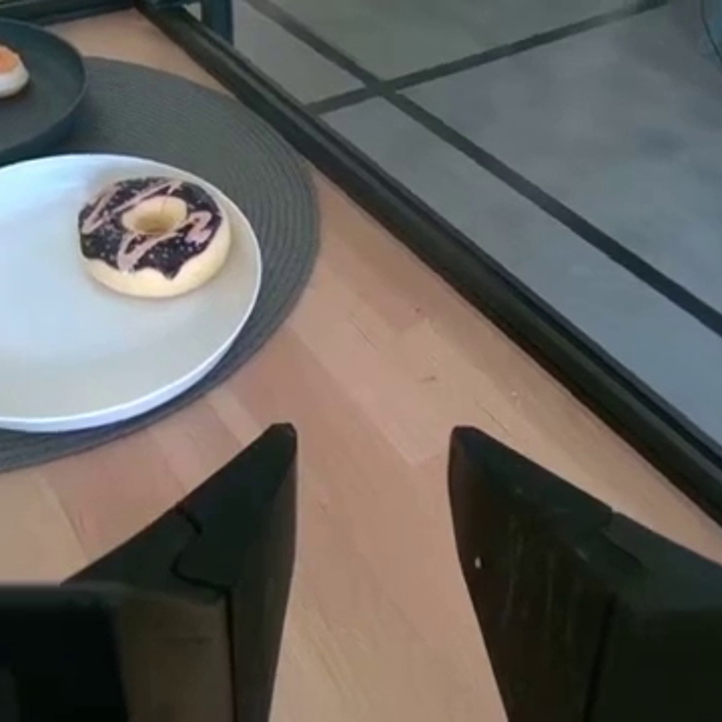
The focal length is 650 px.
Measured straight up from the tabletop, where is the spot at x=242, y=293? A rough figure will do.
0.02 meters
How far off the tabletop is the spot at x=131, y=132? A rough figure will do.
0.00 meters
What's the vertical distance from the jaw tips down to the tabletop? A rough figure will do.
0.17 meters
